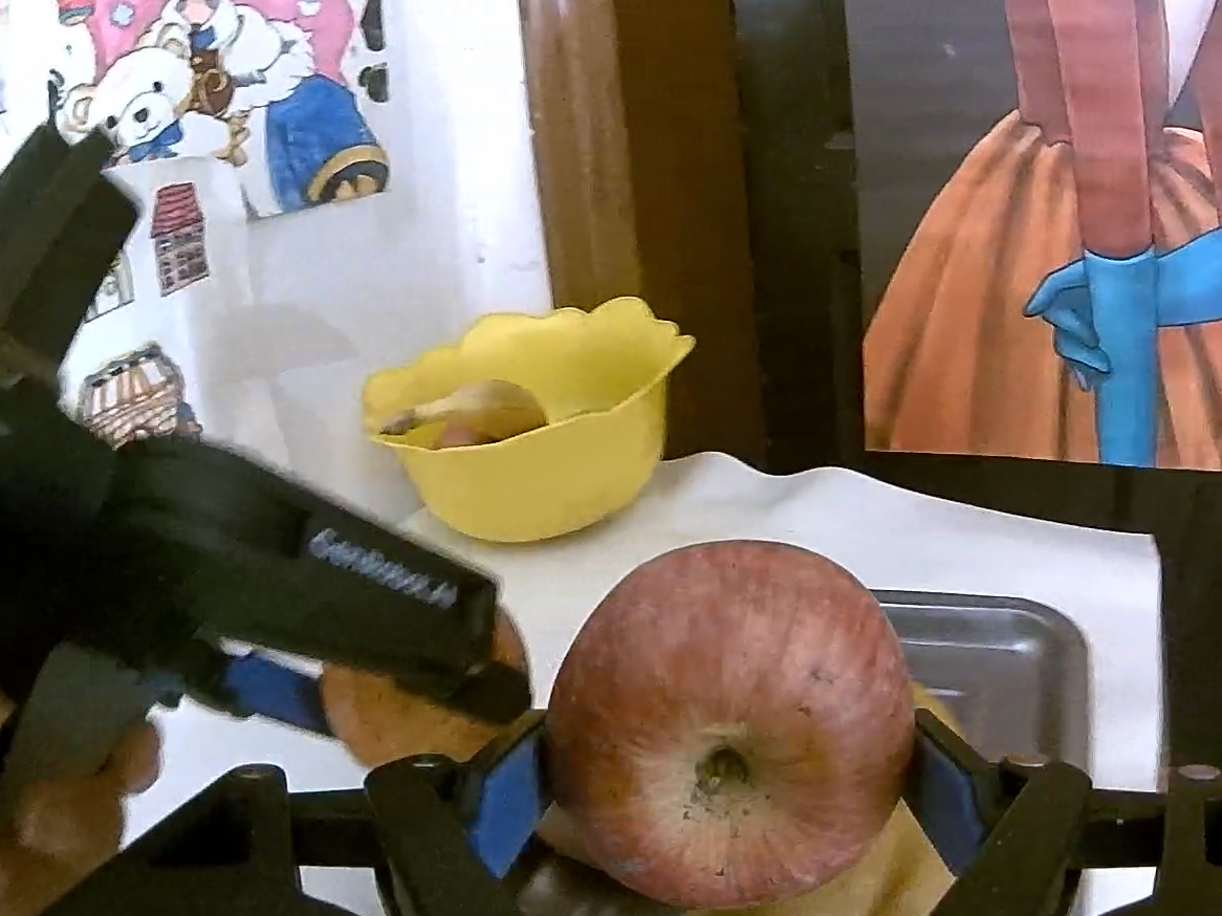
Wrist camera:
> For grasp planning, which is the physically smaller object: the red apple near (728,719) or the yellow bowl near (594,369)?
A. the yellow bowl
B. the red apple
B
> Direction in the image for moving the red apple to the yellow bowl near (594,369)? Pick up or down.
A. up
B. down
A
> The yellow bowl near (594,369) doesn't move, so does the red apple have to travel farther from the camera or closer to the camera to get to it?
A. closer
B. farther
B
